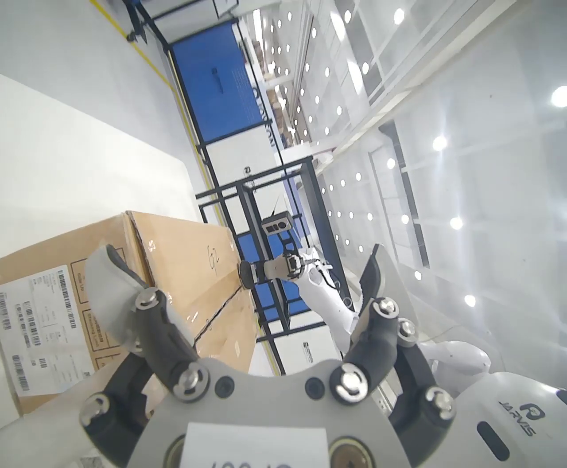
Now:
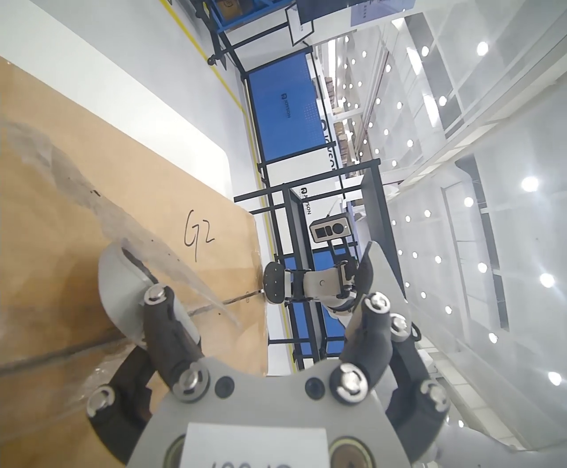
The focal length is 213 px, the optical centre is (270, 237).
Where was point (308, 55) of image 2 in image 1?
[234, 24]
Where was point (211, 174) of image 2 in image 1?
[178, 189]
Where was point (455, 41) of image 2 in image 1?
[373, 10]
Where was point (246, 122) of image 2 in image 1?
[177, 100]
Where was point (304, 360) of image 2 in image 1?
[270, 324]
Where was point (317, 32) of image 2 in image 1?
[242, 4]
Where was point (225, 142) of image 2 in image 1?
[159, 126]
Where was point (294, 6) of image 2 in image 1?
out of view
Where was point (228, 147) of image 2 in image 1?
[164, 132]
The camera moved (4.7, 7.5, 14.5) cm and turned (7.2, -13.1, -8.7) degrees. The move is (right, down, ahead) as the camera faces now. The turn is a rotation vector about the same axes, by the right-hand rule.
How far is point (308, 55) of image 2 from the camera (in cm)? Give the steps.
In image 1: (234, 24)
Lens distortion: too large to triangulate
Depth by eye ≈ 302.9 cm
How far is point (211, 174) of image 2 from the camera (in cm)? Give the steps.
In image 1: (178, 189)
Lens distortion: small
Corrected for the turn = (178, 189) rotated by (-7.2, 13.1, 8.7) degrees = (238, 210)
Disparity in y = 210 − 174 = 36 px
Pixels from centre = 210 − 237 = -27 px
Depth = (focal length × move down − pixels from centre × move ahead) ÷ disparity = (213 × 7.5 − (-27) × 14.5) ÷ 36 = (1597.5 − (-391.5)) ÷ 36 = 1989 ÷ 36 = 55.2 cm
